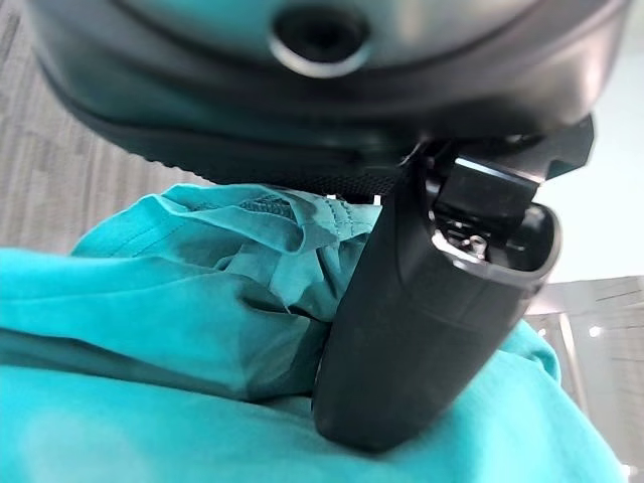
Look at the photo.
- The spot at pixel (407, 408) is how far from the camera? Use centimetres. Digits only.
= 7.9
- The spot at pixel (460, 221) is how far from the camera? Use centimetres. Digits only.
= 6.8
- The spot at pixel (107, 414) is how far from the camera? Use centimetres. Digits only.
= 8.8
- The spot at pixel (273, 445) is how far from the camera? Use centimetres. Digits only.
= 8.2
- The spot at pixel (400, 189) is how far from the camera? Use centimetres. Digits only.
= 6.9
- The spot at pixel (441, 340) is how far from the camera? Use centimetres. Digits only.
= 6.9
